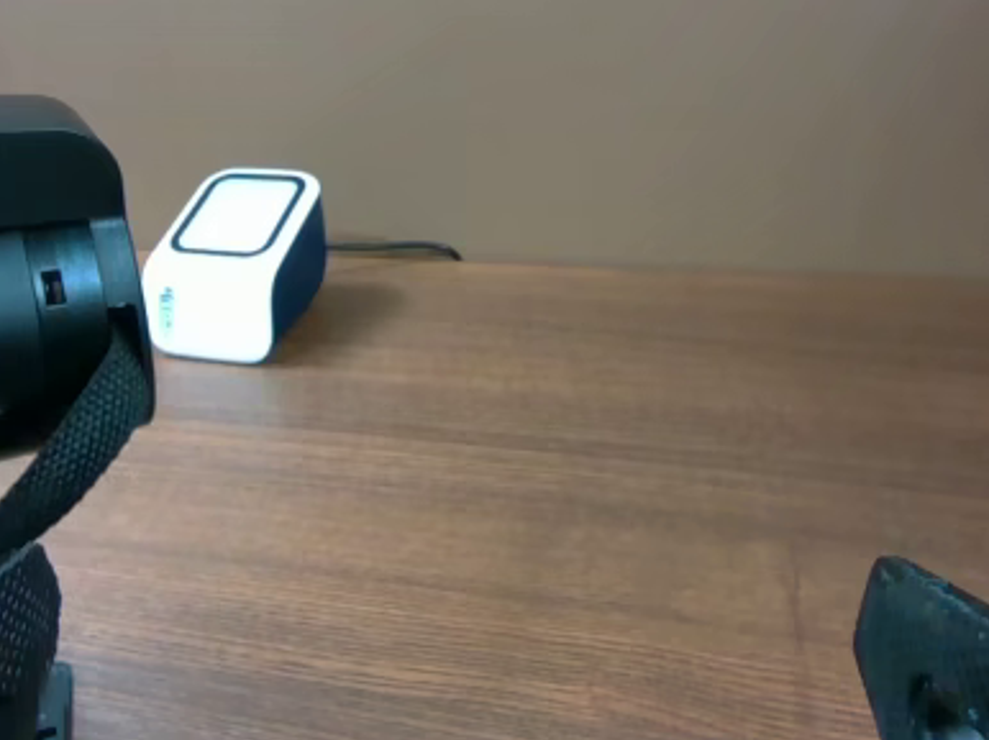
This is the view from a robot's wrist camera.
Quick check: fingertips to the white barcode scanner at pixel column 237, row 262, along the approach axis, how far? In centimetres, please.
It's 39.0 cm.

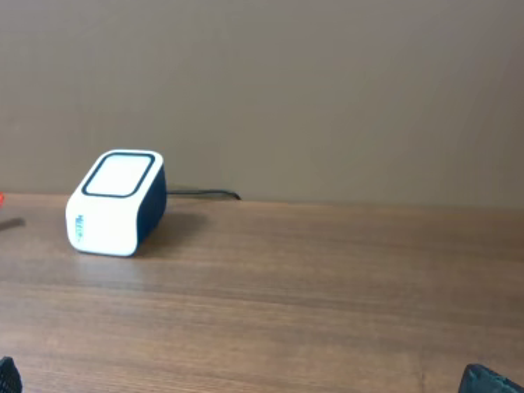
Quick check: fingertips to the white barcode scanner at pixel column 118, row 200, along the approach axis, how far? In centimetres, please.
It's 39.1 cm.

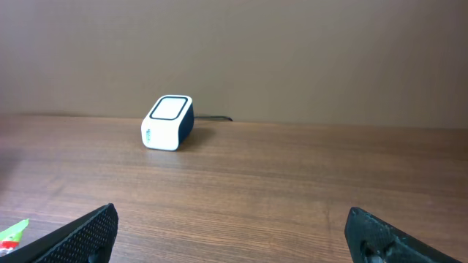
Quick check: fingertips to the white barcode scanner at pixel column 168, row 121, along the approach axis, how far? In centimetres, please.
It's 39.1 cm.

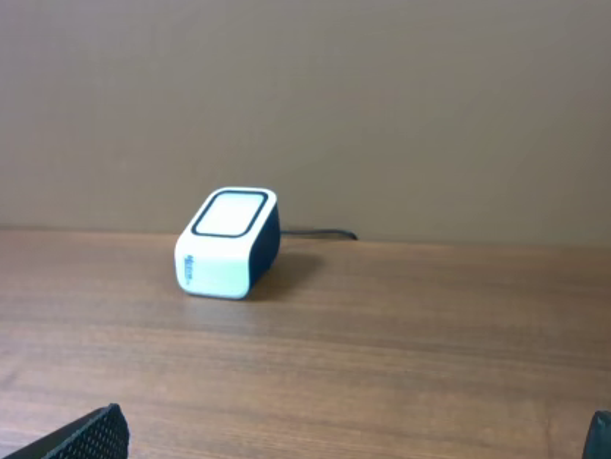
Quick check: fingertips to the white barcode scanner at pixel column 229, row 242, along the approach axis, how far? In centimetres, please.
It's 38.8 cm.

